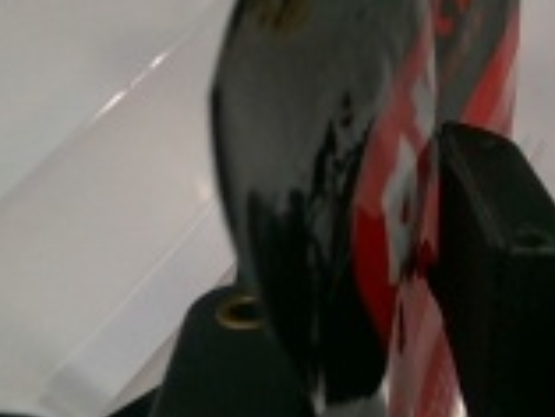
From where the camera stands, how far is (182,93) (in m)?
0.19

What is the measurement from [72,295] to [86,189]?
0.103 ft

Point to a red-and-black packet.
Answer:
(383, 97)

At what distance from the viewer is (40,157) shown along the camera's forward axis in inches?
9.52

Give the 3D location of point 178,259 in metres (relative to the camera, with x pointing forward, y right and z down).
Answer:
(0.223, -0.028, 0.014)

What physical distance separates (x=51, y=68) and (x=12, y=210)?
0.244ft

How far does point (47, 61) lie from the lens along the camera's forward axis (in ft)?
0.74

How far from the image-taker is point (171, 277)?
0.22 m

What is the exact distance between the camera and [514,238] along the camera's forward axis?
73mm

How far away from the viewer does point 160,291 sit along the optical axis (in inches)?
8.60

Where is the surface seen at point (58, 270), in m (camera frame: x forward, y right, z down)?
(0.189, -0.052, 0.014)

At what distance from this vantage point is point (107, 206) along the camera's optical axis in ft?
0.63

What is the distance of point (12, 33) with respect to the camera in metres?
0.21

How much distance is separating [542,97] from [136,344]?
125 mm
